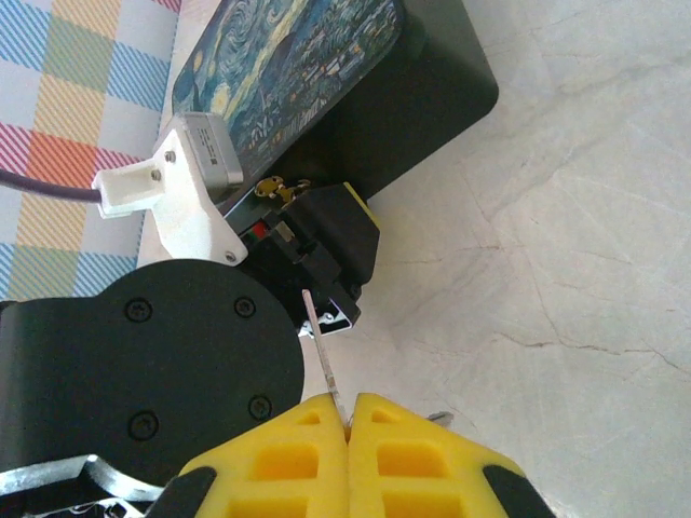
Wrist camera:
the point at (284, 438) z distance from camera: 7.2 centimetres
the point at (634, 124) depth estimate: 18.3 centimetres
distance from the point at (284, 438) to the point at (297, 177): 20.2 centimetres
the point at (58, 468) camera distance: 8.3 centimetres
the point at (297, 177) depth from viewpoint: 25.7 centimetres
the point at (668, 195) depth (from camera): 17.1 centimetres
sensor-to-point at (184, 423) distance: 9.5 centimetres
